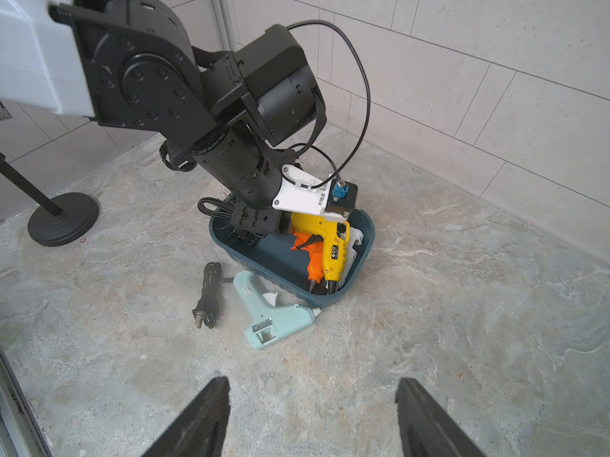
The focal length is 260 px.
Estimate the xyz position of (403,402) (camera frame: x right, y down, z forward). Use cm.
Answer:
(3.5, 5.7, 8.6)

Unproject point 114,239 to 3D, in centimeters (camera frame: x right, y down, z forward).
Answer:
(-35.9, 2.1, 49.5)

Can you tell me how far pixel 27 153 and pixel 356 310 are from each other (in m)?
0.74

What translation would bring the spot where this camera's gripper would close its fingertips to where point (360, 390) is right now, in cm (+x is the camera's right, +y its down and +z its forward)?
(7.1, 14.7, 24.0)

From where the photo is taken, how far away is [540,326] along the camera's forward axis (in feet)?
1.19

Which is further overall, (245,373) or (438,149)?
(438,149)

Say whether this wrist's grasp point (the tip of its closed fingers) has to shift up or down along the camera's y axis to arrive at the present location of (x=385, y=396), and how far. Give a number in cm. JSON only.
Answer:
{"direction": "down", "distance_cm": 15.2}

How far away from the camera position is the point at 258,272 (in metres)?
0.41

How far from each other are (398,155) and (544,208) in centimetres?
28.4

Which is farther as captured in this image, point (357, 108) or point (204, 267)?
point (357, 108)

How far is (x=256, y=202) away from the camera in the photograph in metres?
0.31

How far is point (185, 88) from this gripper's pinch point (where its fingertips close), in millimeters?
195

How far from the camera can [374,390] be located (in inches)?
13.04

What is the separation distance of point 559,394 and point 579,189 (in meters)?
0.29

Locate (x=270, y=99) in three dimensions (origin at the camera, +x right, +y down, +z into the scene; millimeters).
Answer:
(-29, -100, 221)

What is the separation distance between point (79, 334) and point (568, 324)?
738 mm

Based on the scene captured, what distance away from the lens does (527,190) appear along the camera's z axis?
455 millimetres

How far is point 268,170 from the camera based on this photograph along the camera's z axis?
285 millimetres

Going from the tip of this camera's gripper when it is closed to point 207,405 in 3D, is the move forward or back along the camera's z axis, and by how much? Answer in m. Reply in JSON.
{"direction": "back", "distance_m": 0.020}

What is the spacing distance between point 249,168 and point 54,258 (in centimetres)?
46.3

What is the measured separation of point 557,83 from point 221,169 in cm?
46.4

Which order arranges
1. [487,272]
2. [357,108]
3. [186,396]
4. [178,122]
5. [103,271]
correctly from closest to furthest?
[178,122], [186,396], [487,272], [103,271], [357,108]

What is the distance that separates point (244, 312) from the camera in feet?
1.32

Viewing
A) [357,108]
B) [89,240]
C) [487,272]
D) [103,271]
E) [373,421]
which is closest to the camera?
[373,421]

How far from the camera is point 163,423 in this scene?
325 mm

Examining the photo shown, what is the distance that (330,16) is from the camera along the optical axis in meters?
0.51

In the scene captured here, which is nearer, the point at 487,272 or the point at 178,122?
the point at 178,122
